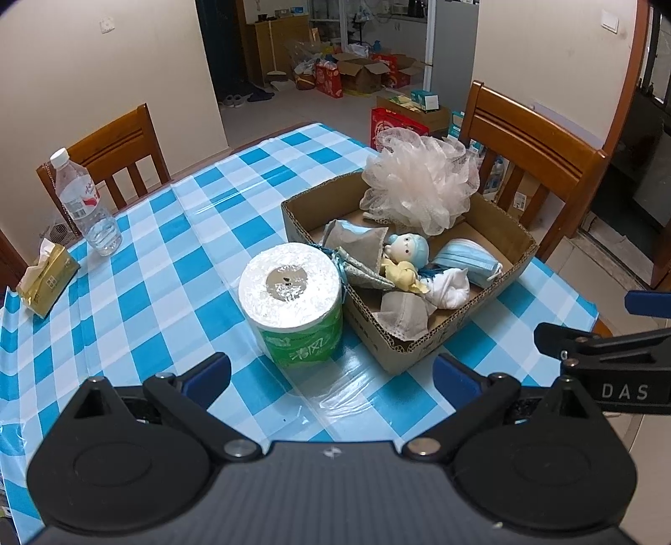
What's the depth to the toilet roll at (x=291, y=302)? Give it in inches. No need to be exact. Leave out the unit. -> 11
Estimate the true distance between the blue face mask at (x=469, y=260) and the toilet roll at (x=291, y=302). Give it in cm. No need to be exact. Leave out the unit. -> 23
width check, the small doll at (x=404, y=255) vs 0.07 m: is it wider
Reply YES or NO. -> NO
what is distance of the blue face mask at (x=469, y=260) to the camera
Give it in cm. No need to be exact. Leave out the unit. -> 37
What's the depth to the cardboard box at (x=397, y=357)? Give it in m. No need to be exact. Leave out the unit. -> 0.29
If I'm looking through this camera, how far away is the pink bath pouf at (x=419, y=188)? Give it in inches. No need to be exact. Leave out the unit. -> 15
